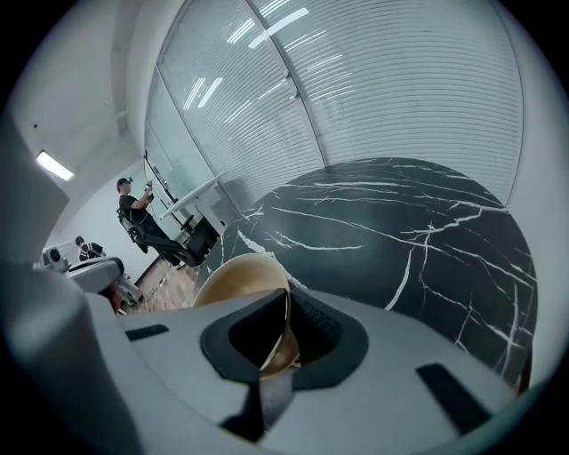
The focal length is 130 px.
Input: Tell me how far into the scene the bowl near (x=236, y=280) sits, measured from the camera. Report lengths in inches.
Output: 5.6
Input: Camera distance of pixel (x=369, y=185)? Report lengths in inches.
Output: 12.9
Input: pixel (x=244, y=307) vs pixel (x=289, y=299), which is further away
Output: pixel (x=289, y=299)
